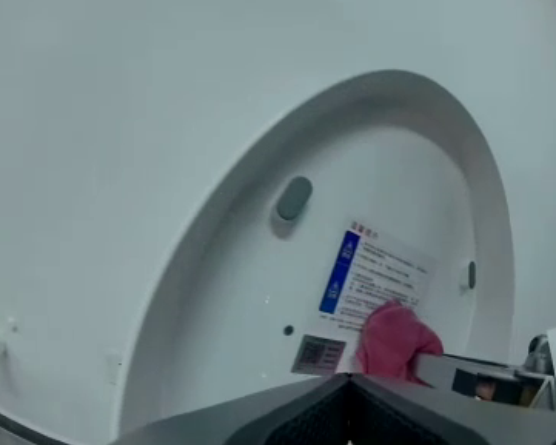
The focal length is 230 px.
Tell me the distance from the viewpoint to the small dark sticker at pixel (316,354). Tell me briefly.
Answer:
7.6 inches.
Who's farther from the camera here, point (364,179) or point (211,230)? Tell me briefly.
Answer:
The more distant is point (364,179).
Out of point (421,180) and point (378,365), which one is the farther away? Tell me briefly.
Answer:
The more distant is point (421,180).
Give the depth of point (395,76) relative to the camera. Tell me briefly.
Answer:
Somewhere near 7.0 inches.
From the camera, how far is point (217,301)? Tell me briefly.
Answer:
I'd say 6.8 inches.
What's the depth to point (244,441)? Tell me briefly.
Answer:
The depth is 1.9 inches.
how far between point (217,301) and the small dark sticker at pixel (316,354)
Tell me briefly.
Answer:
I'd say 4.1 inches.
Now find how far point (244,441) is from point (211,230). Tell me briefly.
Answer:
roughly 5.2 inches
